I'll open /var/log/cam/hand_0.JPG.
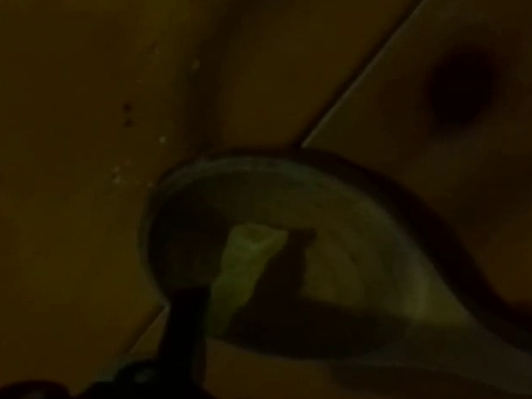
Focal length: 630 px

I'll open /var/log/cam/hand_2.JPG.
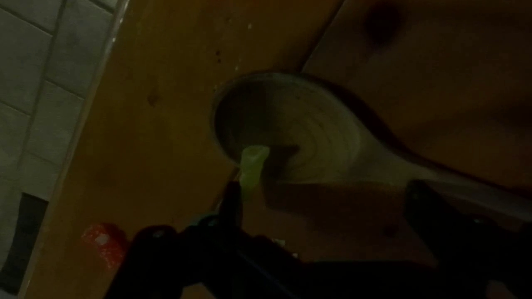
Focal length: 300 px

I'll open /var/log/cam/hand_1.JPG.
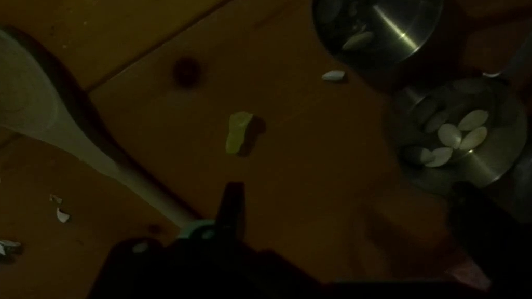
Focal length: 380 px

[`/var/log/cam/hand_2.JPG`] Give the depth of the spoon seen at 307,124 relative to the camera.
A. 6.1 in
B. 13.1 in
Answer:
A
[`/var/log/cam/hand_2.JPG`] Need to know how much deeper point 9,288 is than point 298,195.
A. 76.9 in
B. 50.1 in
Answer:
B
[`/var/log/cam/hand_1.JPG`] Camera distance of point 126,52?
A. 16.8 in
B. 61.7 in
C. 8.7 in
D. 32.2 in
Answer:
C
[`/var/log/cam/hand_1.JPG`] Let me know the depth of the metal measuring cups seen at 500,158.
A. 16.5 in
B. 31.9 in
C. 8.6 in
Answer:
C
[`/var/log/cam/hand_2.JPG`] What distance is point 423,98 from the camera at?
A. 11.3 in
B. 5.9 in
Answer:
B
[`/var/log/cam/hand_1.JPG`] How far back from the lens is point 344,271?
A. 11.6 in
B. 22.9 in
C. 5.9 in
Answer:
A
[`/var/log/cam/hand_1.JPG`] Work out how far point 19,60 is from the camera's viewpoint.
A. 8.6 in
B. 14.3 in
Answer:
A
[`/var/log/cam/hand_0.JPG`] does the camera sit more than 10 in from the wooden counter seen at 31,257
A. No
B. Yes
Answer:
A
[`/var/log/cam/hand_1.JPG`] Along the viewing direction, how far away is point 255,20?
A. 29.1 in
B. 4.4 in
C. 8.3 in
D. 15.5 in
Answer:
C
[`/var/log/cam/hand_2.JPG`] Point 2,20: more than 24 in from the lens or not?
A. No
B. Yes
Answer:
B
